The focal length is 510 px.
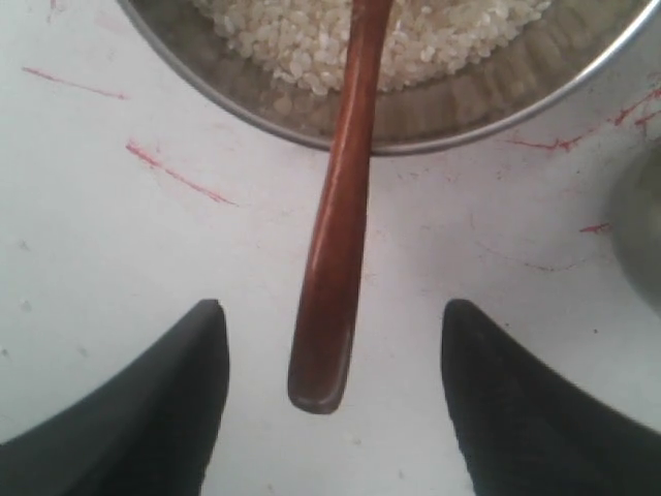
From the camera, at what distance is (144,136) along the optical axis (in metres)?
0.20

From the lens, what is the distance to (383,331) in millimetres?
220

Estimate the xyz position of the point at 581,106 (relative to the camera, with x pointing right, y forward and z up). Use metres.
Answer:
(0.092, 0.186, 0.043)

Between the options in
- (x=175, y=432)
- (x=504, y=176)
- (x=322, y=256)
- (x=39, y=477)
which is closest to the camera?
(x=39, y=477)

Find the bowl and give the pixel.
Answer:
(413, 134)

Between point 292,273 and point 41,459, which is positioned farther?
point 292,273

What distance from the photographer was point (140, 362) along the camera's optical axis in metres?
0.10

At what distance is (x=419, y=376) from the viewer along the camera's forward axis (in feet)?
0.74

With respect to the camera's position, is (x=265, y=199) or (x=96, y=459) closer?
(x=96, y=459)

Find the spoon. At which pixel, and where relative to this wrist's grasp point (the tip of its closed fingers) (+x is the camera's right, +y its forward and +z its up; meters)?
[333,258], offset (-0.001, 0.003, 0.025)

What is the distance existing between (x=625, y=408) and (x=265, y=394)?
15.8cm

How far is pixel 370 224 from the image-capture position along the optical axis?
20.6 cm

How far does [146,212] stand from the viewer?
0.21 m

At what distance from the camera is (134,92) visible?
0.651 ft

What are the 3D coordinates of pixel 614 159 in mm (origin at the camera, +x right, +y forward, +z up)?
(105, 190, 24)

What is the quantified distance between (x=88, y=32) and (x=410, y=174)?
13.3 cm

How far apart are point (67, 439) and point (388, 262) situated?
15.1 centimetres

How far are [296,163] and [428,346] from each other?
9.7 centimetres

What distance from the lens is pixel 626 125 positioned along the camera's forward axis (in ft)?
0.61
